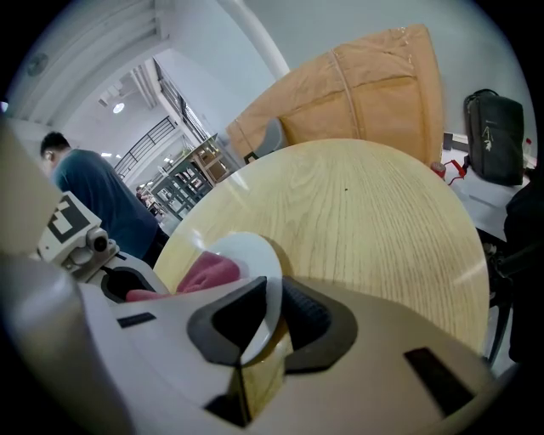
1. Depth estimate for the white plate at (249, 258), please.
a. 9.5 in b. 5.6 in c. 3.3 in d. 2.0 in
b
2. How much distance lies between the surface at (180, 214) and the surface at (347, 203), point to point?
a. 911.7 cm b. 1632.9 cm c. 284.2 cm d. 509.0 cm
c
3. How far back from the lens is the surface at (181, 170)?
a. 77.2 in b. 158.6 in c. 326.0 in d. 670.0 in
a
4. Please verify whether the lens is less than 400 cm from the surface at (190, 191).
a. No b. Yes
b
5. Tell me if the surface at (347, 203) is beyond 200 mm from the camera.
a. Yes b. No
b
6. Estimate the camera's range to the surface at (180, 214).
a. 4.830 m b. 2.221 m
b
